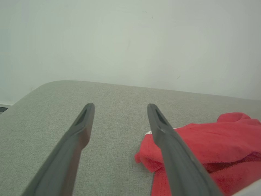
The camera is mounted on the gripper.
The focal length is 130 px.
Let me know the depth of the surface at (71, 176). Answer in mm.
61 mm

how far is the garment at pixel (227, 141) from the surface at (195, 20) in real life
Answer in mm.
576 mm

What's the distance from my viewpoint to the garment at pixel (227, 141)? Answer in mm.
184 mm

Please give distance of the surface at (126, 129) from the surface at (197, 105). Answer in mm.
252 mm

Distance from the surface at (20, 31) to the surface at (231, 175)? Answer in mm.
858 mm

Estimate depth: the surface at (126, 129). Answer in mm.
276 mm

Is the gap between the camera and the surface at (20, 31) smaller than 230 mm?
No

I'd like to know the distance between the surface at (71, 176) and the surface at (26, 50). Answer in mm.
768 mm

